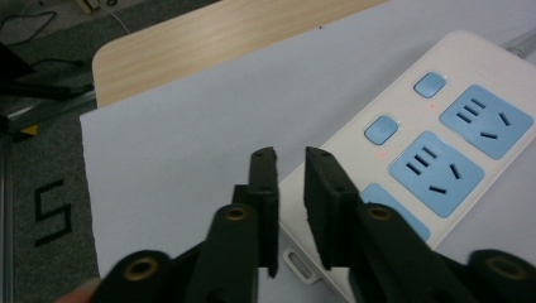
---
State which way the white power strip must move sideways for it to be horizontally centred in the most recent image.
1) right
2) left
2) left
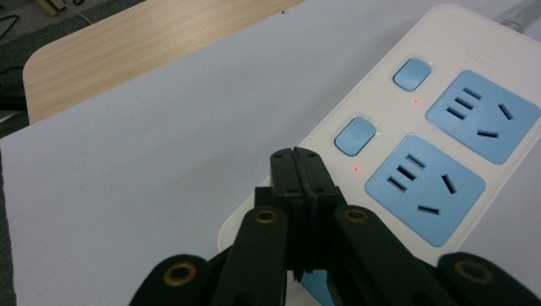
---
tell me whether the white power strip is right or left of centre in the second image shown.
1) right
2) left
1) right
